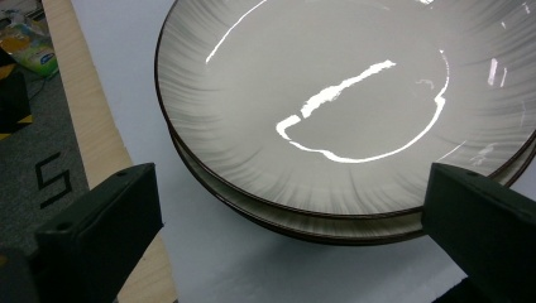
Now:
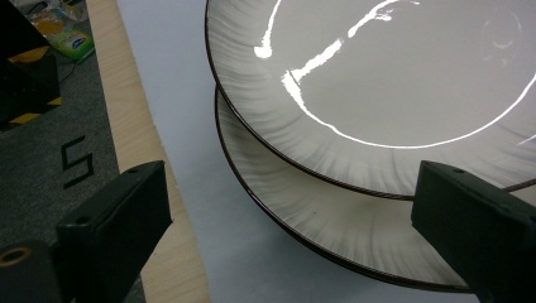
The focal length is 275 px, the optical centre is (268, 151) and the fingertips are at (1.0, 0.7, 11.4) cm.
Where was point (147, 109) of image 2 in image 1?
[110, 115]
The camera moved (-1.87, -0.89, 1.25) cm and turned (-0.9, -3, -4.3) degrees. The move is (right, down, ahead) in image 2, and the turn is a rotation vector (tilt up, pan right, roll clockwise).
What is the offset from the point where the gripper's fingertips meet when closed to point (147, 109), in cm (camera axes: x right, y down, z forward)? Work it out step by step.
Same point in image 1: (110, 115)
Lens distortion: small
Without the rotation = (110, 115) rotated by (0.9, 3, 4.3) degrees = (131, 101)
Shift in x = 131 − 147 = -16 px
Pixels from centre = 131 − 268 = -137 px
Depth = (focal length × move right − pixels from centre × move ahead) / shift = (275 × (-1.87) − (-137) × 1.25) / (-16) = (-514.25 − (-171.25)) / (-16) = -343 / (-16) = 21.4 cm
Right of the camera = (x − centre x) × depth / focal length = (147 − 268) × 21.4 / 275 = -9.4 cm
Down from the camera = (y − centre y) × depth / focal length = (109 − 151) × 21.4 / 275 = -3.3 cm
Offset = (right, down, depth) − fingertips = (-9.4, -3.3, 21.4) − (1.0, 0.7, 11.4) = (-10.4, -4.0, 10.0) cm
Between the fingers? no
